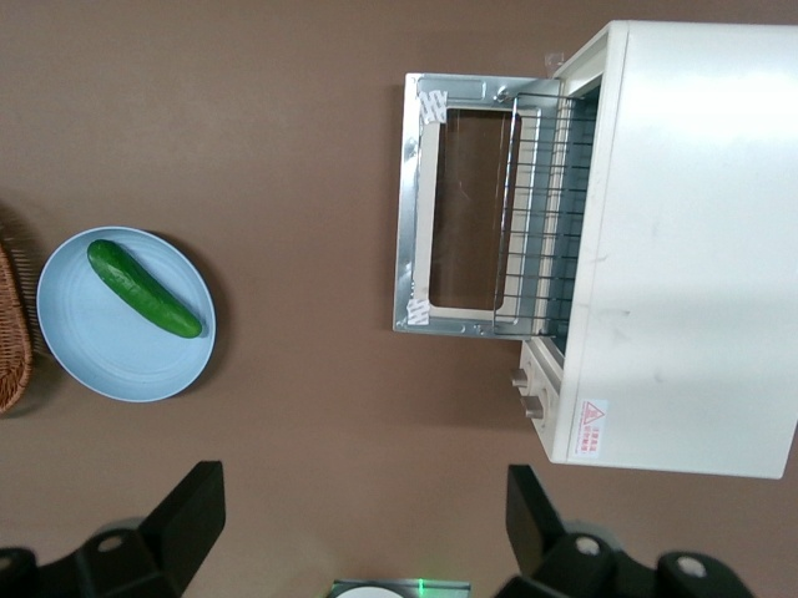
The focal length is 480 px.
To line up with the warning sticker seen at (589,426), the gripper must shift right.
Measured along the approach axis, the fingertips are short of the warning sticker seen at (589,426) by 9.7 in.
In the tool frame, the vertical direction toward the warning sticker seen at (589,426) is down.
